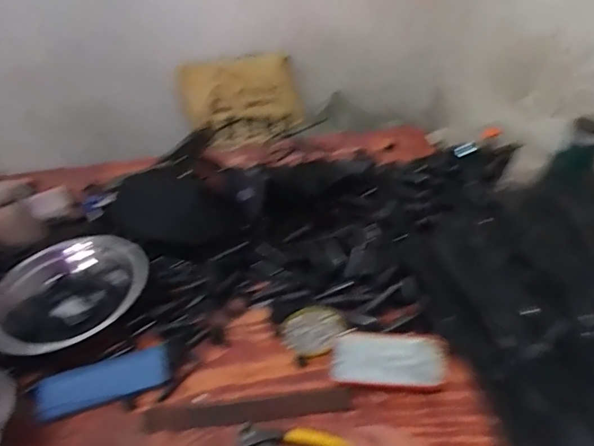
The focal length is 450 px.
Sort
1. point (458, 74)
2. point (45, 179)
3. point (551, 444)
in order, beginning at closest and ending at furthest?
1. point (551, 444)
2. point (45, 179)
3. point (458, 74)

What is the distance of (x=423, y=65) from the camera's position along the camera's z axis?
7.079 feet

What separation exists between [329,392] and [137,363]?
27.4cm

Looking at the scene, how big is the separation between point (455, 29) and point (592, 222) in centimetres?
113.2

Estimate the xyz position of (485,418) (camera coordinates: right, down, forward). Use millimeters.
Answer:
(225, 233, 526)

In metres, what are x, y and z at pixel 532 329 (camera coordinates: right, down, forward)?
(0.305, 0.138, 0.570)

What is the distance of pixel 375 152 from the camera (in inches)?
43.13

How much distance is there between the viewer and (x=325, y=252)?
30.09 inches

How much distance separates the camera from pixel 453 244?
72.9 cm

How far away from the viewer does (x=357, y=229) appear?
2.568 ft

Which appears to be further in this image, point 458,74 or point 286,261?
point 458,74

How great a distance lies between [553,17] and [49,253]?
112.7cm

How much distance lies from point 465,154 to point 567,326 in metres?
0.501

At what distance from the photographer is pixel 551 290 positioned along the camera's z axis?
1.938 ft

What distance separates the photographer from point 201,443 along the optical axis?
1.814 feet

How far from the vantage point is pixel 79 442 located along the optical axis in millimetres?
576

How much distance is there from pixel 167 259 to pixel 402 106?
170.3cm

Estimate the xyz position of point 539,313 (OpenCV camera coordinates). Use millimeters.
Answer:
(318, 118, 580)

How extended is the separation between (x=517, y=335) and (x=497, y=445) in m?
0.142

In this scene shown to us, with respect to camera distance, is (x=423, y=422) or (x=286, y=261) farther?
(x=286, y=261)

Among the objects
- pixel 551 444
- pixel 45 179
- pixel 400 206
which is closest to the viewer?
pixel 551 444

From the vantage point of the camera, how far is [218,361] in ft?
2.145
